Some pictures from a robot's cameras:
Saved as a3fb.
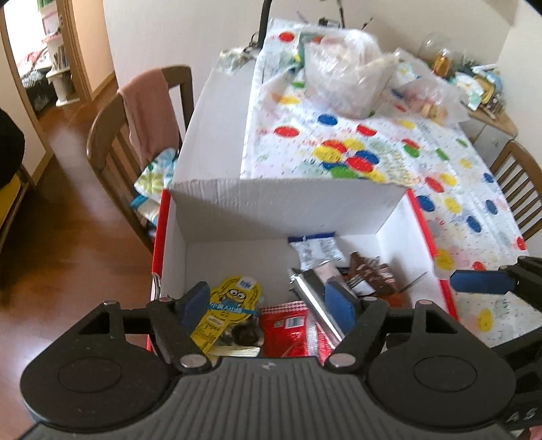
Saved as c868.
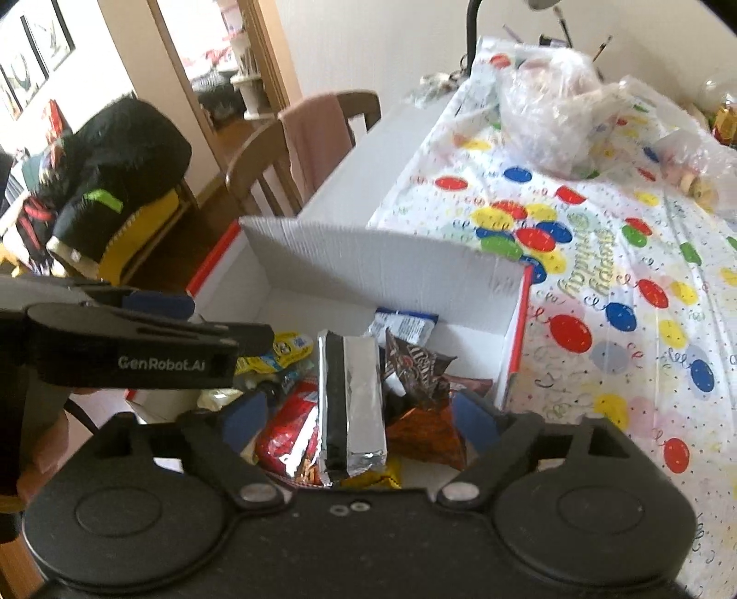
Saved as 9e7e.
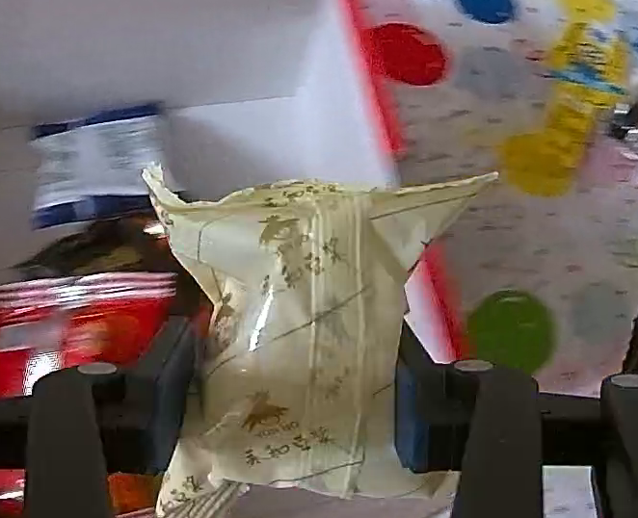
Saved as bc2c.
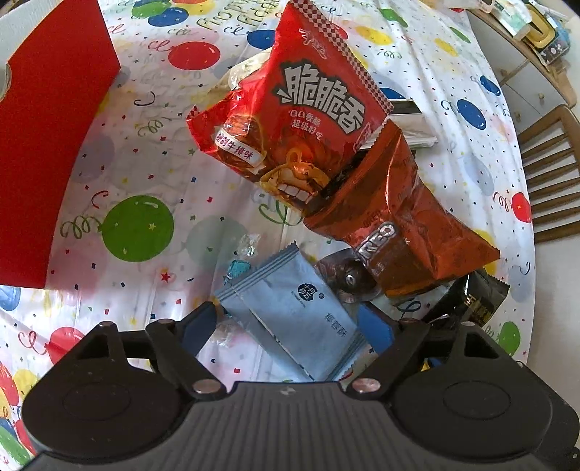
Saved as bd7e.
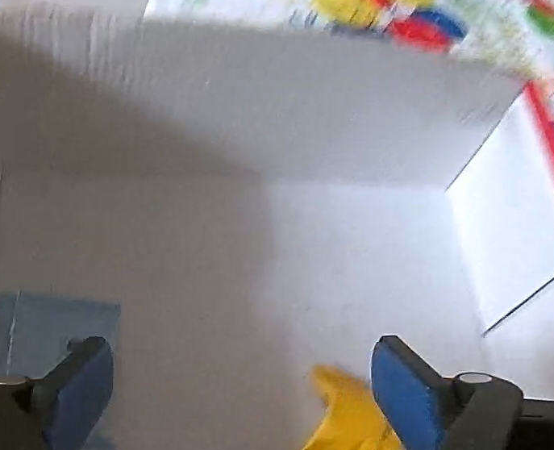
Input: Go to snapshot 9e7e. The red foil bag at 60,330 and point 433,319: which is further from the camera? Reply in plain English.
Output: As for the red foil bag at 60,330 and point 433,319, the farther away is the red foil bag at 60,330.
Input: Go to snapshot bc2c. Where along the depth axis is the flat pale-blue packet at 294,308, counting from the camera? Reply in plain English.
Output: The flat pale-blue packet at 294,308 has a depth from the camera of 14.8 cm.
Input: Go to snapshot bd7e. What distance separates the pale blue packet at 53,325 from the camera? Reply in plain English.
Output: From the lens, the pale blue packet at 53,325 is about 26.8 cm away.
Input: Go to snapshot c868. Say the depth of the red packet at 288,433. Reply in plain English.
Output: From where the picture was taken, the red packet at 288,433 is about 26.6 cm away.
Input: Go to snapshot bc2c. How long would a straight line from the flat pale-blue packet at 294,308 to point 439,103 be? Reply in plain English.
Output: Between the flat pale-blue packet at 294,308 and point 439,103, the distance is 26.7 cm.
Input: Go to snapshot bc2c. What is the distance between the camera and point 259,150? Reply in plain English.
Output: The scene depth at point 259,150 is 12.3 cm.
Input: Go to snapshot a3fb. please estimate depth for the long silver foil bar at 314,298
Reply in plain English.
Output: From where the picture was taken, the long silver foil bar at 314,298 is about 22.8 cm away.
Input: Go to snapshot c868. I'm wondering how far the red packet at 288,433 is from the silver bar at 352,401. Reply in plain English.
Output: Straight-line distance, the silver bar at 352,401 to the red packet at 288,433: 6.8 cm.
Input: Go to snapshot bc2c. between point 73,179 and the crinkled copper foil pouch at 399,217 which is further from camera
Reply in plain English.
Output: Seen from the camera, of point 73,179 and the crinkled copper foil pouch at 399,217 the further one is point 73,179.
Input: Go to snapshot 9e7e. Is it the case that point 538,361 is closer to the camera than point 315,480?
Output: No
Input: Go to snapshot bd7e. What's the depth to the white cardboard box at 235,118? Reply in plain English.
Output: The camera is separated from the white cardboard box at 235,118 by 30.5 cm.
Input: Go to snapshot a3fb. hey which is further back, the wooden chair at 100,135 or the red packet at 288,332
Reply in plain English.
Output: Of the wooden chair at 100,135 and the red packet at 288,332, the more distant from the viewpoint is the wooden chair.
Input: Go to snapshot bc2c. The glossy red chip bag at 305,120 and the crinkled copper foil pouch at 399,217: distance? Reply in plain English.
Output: The distance of the glossy red chip bag at 305,120 from the crinkled copper foil pouch at 399,217 is about 6.8 cm.
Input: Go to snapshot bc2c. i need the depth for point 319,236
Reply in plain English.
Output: From the lens, point 319,236 is about 18.1 cm away.
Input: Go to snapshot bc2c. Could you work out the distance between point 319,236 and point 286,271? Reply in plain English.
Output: The segment joining point 319,236 and point 286,271 has a length of 4.0 cm.
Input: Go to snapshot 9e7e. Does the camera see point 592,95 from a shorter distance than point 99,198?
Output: No
